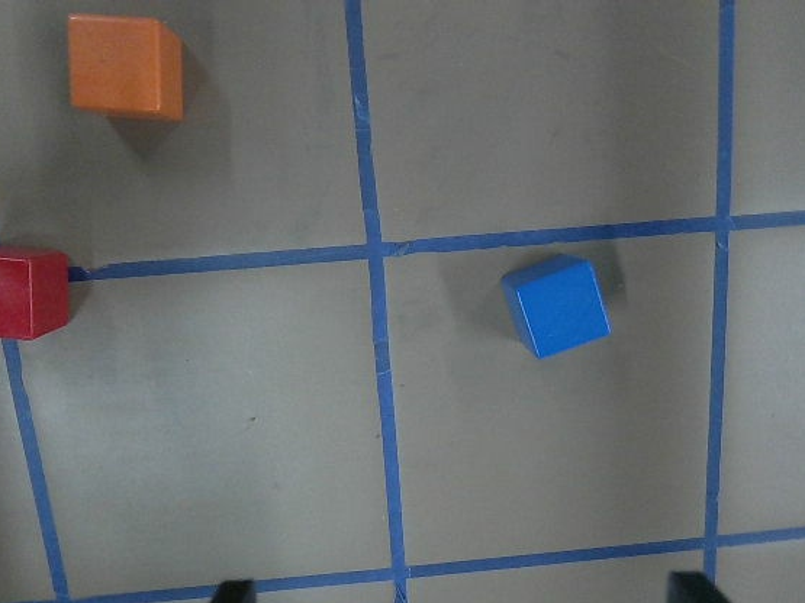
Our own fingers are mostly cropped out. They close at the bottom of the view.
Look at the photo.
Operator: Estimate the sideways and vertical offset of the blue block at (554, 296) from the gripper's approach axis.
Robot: right by 3.0 inches; up by 2.5 inches
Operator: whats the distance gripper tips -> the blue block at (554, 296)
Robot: about 11.0 inches
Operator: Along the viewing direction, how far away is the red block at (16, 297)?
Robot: about 15.5 inches
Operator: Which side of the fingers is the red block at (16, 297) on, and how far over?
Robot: left by 9.6 inches
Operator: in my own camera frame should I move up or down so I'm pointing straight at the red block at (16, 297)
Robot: up
